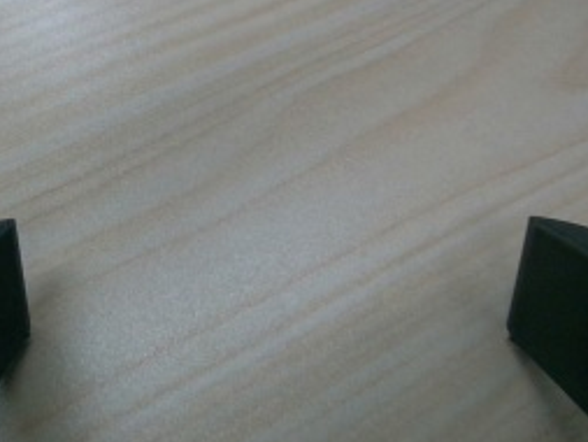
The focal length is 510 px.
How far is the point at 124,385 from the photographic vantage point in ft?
0.311

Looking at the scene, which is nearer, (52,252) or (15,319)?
(15,319)

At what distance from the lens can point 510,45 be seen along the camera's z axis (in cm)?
14.2

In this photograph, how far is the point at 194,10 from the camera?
0.135 metres

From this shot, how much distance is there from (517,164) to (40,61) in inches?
4.77

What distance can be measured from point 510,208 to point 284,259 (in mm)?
53

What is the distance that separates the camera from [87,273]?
102 mm

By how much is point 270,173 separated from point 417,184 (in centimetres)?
3.4

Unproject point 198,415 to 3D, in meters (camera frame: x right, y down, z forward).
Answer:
(-0.018, 0.036, 0.095)

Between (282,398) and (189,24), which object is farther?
(189,24)

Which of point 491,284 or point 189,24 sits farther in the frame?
point 189,24

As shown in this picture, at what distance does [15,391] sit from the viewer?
0.092 metres

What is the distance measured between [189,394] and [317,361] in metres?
0.026

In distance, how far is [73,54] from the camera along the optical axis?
0.124 m

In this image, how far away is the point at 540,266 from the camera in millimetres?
87

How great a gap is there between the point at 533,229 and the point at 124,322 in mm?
76

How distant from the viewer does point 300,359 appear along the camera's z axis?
101mm

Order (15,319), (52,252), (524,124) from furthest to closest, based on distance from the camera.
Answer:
1. (524,124)
2. (52,252)
3. (15,319)

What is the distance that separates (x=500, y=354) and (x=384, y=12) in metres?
0.092

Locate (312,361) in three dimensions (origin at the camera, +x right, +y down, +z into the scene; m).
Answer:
(0.003, 0.027, 0.101)

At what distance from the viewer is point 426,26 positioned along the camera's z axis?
5.57 inches

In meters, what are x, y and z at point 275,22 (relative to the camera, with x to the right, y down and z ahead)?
(-0.005, -0.054, 0.136)

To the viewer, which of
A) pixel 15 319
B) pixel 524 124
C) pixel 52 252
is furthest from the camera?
pixel 524 124
